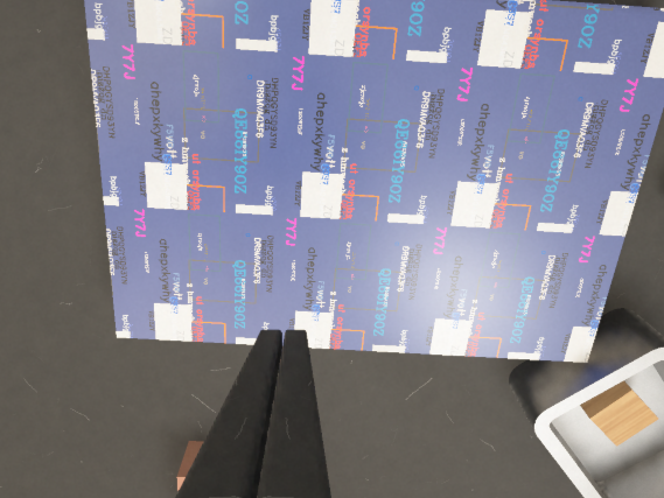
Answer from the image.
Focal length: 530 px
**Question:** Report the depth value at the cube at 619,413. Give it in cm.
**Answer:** roughly 27.3 cm

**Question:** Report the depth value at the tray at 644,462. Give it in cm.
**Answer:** roughly 31.6 cm

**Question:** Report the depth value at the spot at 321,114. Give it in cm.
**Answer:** roughly 21.8 cm

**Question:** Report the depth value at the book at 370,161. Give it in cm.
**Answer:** roughly 22.5 cm

